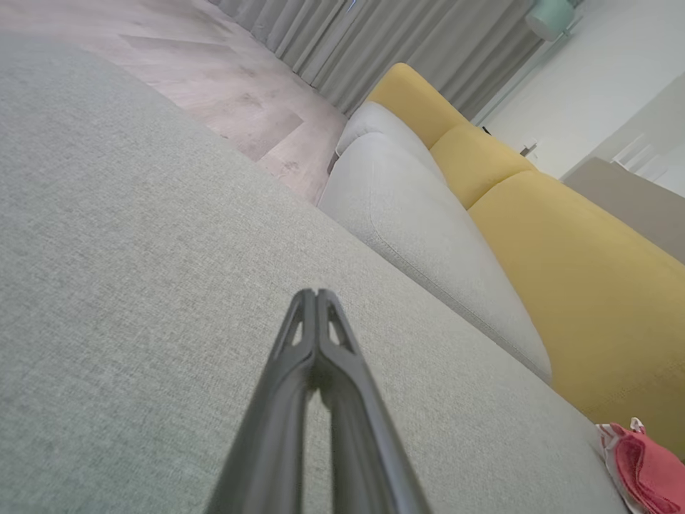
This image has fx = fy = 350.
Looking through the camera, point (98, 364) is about 13.0 cm away.
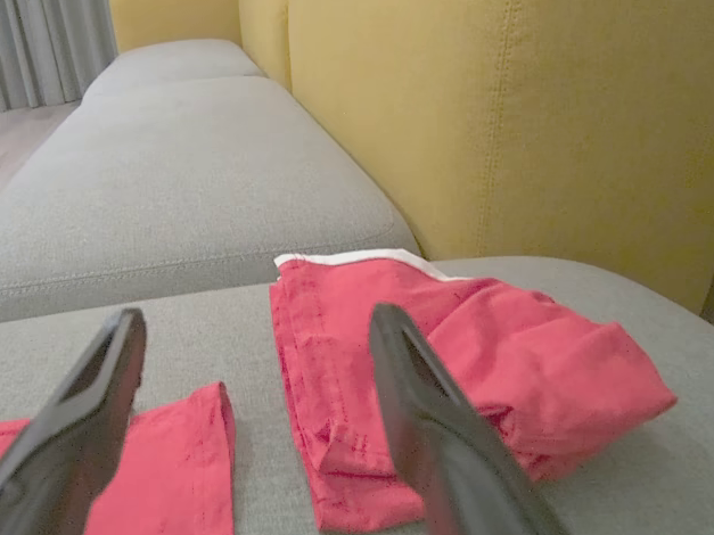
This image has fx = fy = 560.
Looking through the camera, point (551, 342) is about 29.2 cm away.
